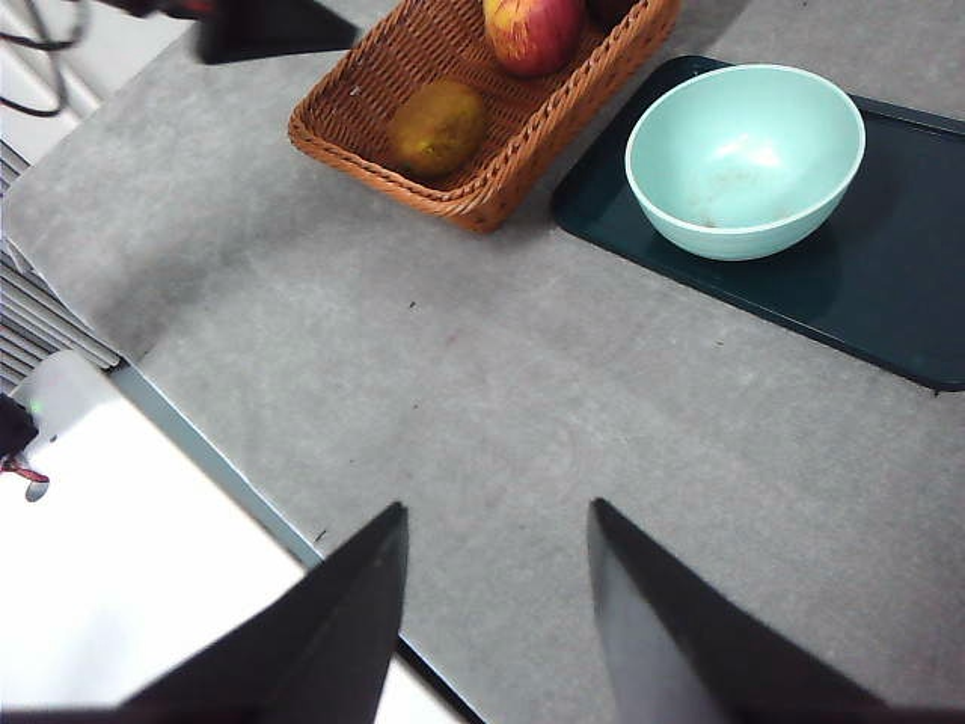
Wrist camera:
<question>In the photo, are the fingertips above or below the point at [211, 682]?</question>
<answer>Above.</answer>
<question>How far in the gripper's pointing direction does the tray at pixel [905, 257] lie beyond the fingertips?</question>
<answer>10.1 in.</answer>
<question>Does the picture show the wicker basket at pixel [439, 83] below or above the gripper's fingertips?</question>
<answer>Above.</answer>
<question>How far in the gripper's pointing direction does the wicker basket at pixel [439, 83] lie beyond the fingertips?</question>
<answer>15.6 in.</answer>
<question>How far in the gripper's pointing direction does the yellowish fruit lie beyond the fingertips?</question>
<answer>14.8 in.</answer>
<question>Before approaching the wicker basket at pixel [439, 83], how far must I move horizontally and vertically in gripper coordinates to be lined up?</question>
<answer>Left 1.5 in, up 3.1 in.</answer>
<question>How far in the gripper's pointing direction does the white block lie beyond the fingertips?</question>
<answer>9.2 in.</answer>
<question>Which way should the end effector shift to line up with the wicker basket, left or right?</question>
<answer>Left.</answer>
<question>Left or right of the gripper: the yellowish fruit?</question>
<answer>Left.</answer>
